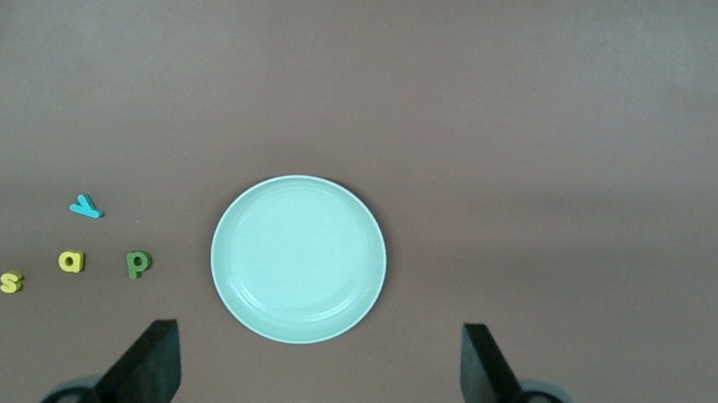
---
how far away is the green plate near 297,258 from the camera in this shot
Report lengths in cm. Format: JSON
{"result_cm": 56.3}
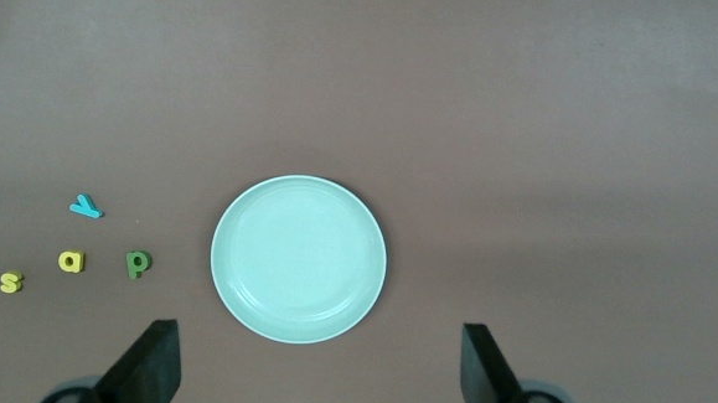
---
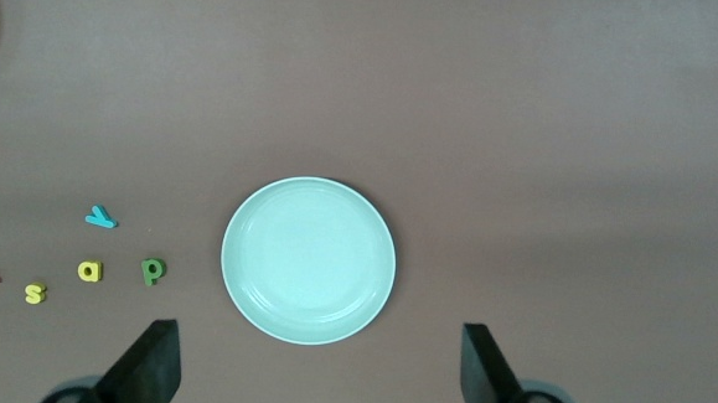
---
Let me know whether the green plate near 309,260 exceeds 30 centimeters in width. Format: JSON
{"result": false}
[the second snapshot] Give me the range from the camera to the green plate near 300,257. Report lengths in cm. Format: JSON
{"result_cm": 56.3}
